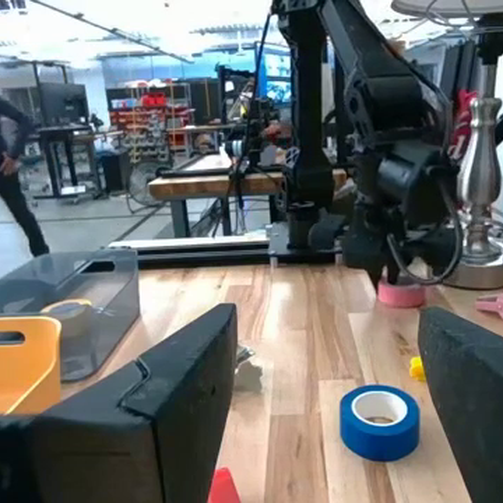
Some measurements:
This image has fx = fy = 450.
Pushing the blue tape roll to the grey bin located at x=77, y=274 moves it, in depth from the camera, farther
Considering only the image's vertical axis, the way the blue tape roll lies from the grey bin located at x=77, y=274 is down.
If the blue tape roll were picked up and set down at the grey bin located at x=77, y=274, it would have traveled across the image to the left.
